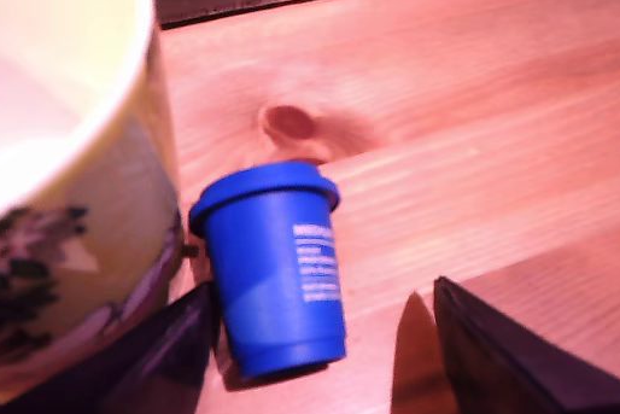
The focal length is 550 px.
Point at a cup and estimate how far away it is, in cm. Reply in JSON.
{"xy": [263, 220], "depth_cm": 11.7}
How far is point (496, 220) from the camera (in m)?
0.15
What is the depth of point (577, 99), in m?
0.18
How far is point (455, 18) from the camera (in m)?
0.20
